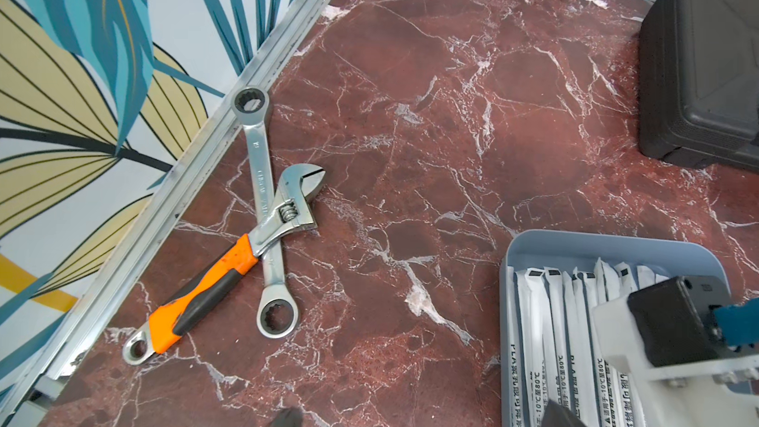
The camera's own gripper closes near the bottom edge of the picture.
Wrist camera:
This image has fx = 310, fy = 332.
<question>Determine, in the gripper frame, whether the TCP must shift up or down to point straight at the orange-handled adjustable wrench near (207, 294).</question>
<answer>Go down.</answer>
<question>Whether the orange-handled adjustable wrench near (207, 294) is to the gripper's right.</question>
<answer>Nope.</answer>
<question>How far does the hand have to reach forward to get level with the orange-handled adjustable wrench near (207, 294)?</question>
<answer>14.0 centimeters from the fingertips.</answer>
